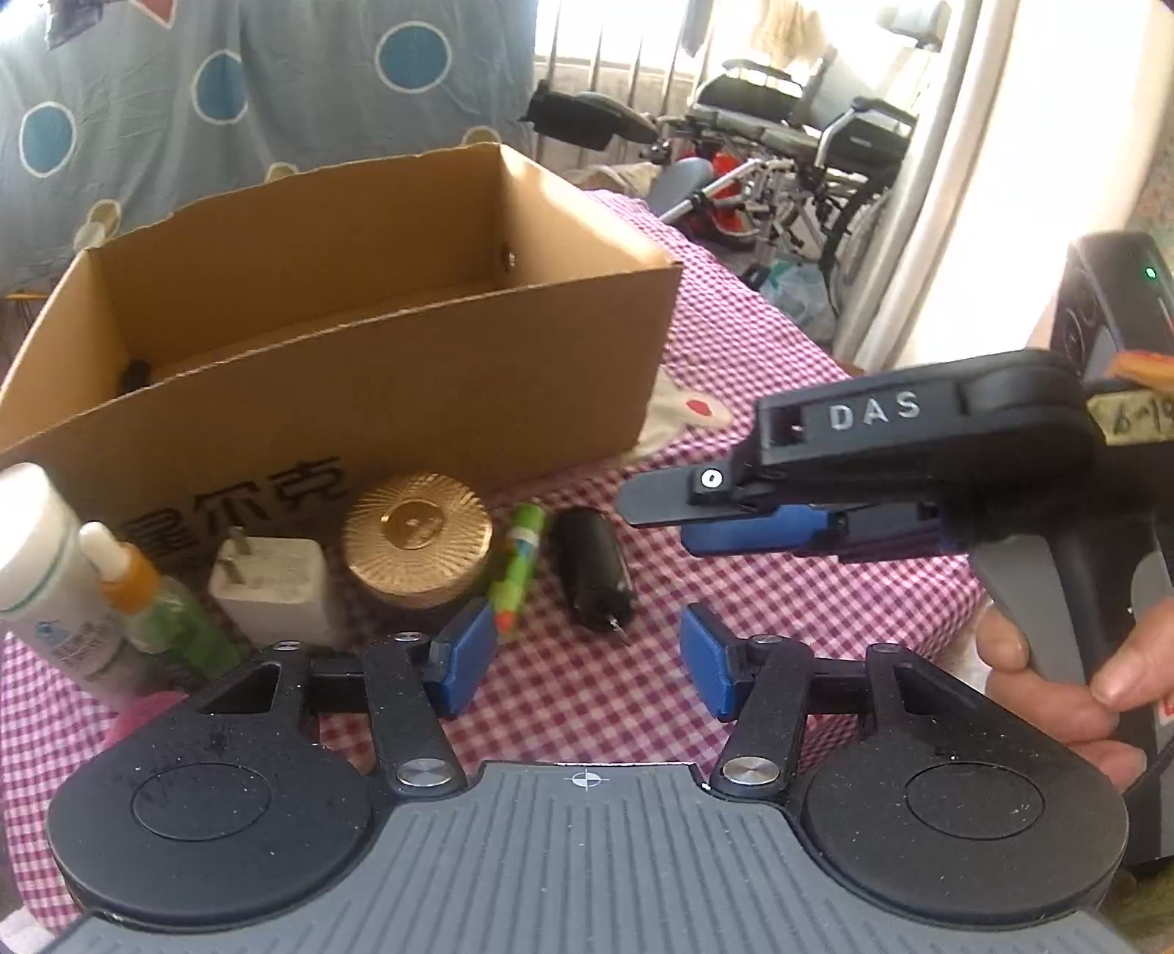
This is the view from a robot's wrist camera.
Judging by the image, how wide do you think the black key fob is? Give it in cm. 2.7 cm.
Please compute the straight-line distance between the black key fob at x=588, y=561 and the white charger at x=271, y=584. Give it in cm. 12.3 cm.
Do you think the white charger or the green glue stick at x=507, y=594 is closer to the camera? The white charger.
